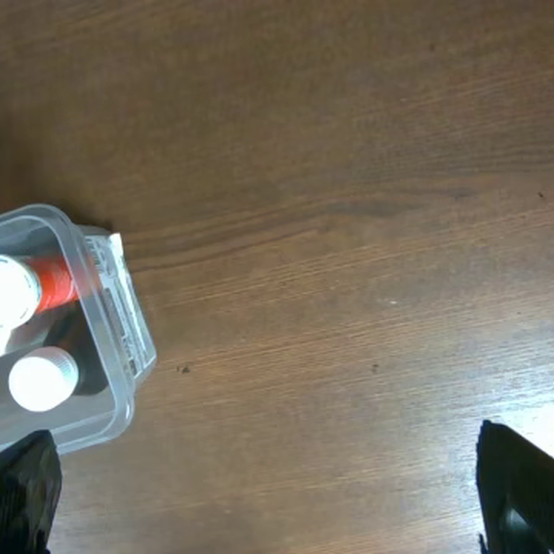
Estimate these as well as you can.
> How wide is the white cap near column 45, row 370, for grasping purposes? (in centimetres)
~3.5 cm
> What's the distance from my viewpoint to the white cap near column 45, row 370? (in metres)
~0.252 m
